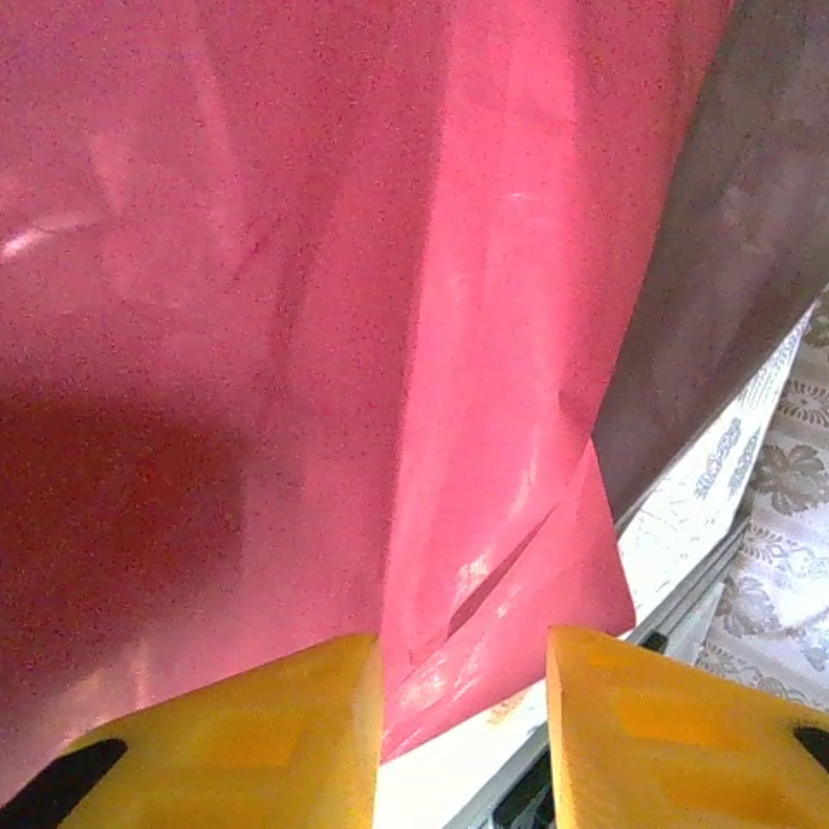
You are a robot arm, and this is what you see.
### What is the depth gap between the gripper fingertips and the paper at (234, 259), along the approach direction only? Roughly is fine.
Around 0.03 meters.

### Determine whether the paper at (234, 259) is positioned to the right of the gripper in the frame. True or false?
False.

